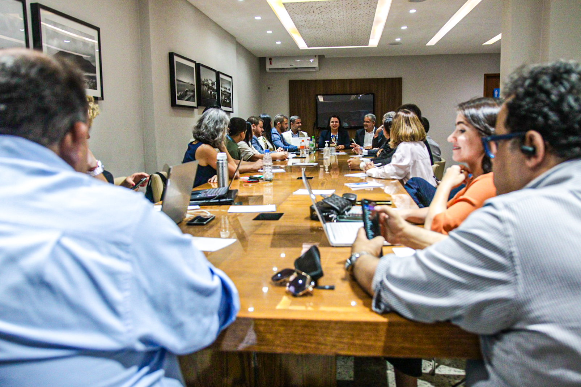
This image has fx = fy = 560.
1. Looking at this photo, what's the depth of the person holding phone near x=98, y=166?
11.2 feet
2. The silver laptop near x=333, y=227 and the sunglasses on table near x=297, y=282: which one is nearer to the camera?
The sunglasses on table
3. Can you measure the person holding phone near x=98, y=166 to the silver laptop near x=333, y=227?
6.1 feet
4. What's nearer the camera in this picture, pixel x=543, y=206 or the framed black and white photograph near x=70, y=43?
Pixel x=543, y=206
